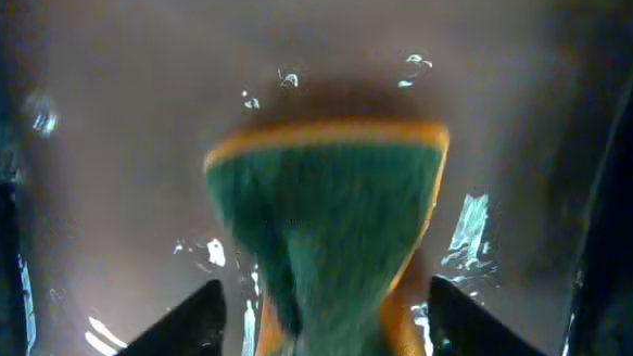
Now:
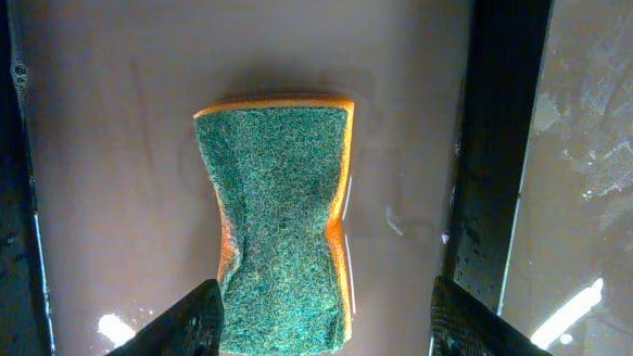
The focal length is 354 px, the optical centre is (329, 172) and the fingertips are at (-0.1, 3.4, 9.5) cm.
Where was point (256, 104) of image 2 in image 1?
[295, 138]
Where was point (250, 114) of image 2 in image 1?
[286, 155]
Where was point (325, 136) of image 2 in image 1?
[404, 189]
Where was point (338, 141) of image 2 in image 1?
[423, 197]
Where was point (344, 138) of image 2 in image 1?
[432, 190]
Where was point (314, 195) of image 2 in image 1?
[382, 272]
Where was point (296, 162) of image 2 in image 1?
[360, 226]
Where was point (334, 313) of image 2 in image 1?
out of view
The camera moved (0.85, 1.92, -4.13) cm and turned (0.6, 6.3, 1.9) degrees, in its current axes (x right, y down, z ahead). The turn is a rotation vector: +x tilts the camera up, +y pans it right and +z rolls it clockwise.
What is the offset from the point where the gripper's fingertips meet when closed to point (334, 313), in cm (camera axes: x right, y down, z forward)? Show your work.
In image 1: out of view, so can't triangulate
Depth ≈ 13.3 cm
Right of the camera = (x − centre x) × depth ÷ focal length = (334 − 329) × 13.3 ÷ 354 = 0.2 cm
Down from the camera = (y − centre y) × depth ÷ focal length = (313 − 172) × 13.3 ÷ 354 = 5.3 cm
From the fingertips = (right, down, depth) − fingertips = (0.2, 5.3, 13.3) − (-0.1, 3.4, 9.5) = (0.3, 1.9, 3.8) cm
Is that point where the fingertips would close? no
